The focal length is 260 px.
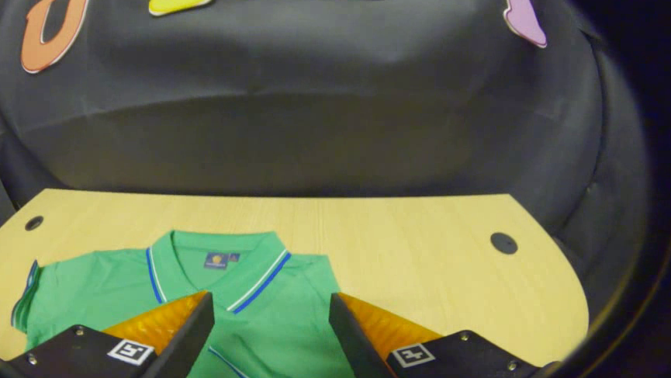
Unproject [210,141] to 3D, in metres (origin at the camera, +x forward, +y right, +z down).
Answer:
(0.324, -0.179, -0.080)

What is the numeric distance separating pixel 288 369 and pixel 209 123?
1.143ft

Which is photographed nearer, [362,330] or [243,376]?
[362,330]

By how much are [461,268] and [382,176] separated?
209 millimetres

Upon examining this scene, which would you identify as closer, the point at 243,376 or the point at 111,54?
the point at 243,376

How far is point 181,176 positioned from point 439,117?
43.5 cm

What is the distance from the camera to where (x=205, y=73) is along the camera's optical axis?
26.7cm

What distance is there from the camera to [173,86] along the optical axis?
266 mm

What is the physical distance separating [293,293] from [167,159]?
30.2 centimetres

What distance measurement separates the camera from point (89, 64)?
0.667ft

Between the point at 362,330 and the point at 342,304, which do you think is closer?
the point at 362,330

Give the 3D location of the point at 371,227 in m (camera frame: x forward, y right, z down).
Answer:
(0.341, 0.052, 0.059)

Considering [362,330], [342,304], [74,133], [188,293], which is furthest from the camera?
[74,133]

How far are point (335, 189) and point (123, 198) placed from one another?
389mm

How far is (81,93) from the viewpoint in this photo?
223 millimetres

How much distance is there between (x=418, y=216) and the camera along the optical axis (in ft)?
1.213

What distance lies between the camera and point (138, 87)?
252 mm

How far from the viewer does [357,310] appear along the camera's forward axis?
121mm

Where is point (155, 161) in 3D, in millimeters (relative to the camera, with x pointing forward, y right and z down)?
(325, -288, -52)

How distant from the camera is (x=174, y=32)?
0.735 ft

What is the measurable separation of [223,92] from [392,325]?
339mm

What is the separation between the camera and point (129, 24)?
0.194 m

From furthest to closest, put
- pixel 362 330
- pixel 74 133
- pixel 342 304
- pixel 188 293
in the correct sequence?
pixel 74 133 → pixel 188 293 → pixel 342 304 → pixel 362 330
